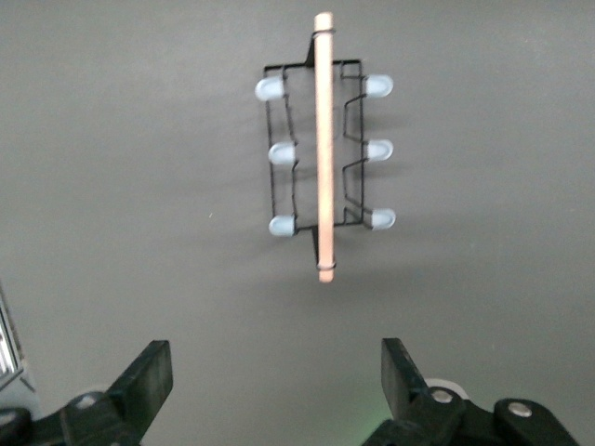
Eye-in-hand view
Relative to the camera, point (54, 146) sits at a depth of 497 millimetres.
The camera depth at point (58, 294) is 547 millimetres.
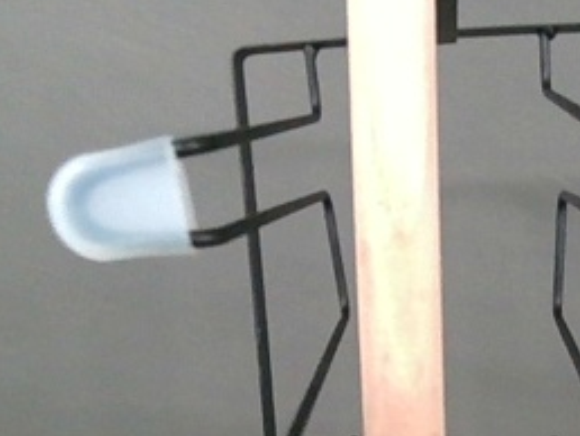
Relative to the camera, point (261, 331) sits at a depth of 493 millimetres.
The camera depth at point (327, 32) is 489 millimetres.
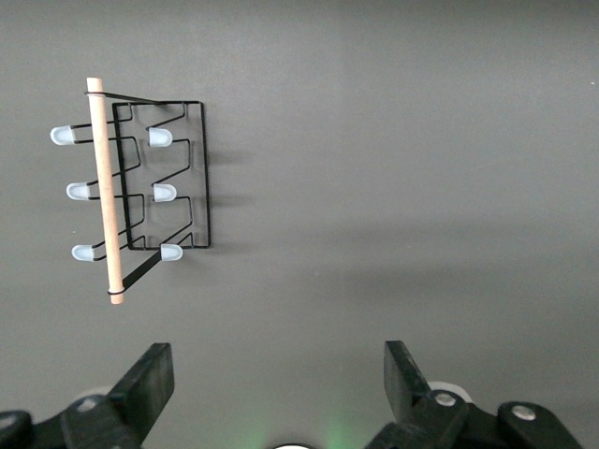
Relative to the camera, point (508, 69) sits at a depth of 524 millimetres.
The camera depth at point (173, 131) is 545 millimetres.
